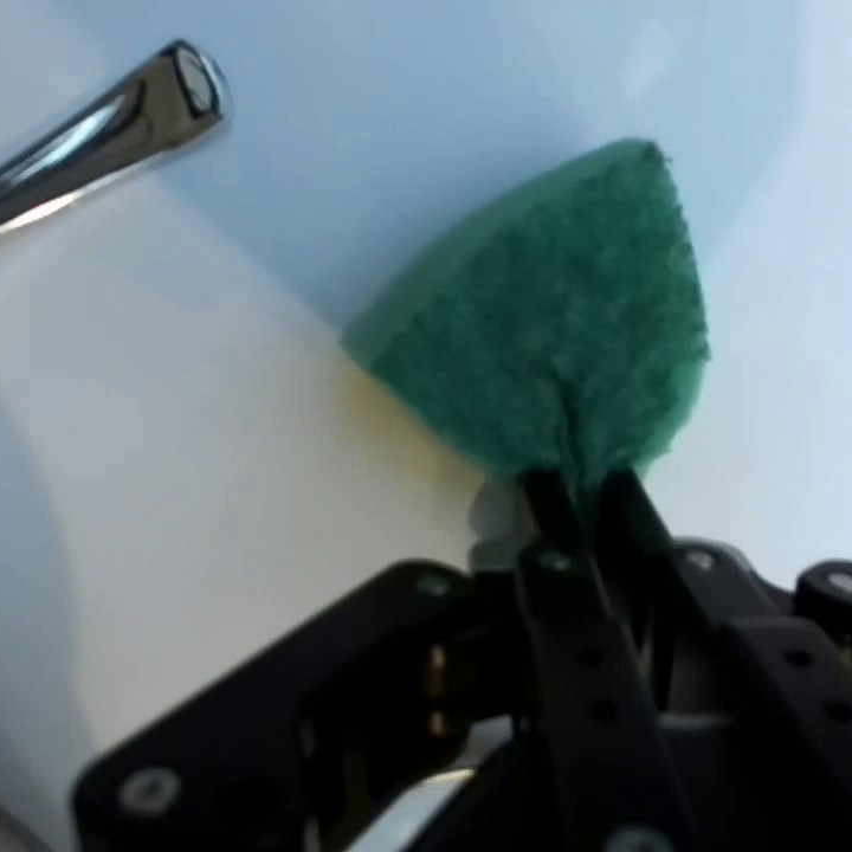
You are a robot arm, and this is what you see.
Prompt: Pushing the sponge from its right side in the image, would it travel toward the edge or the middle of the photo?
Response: the middle

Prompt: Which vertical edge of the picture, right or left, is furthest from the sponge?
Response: left

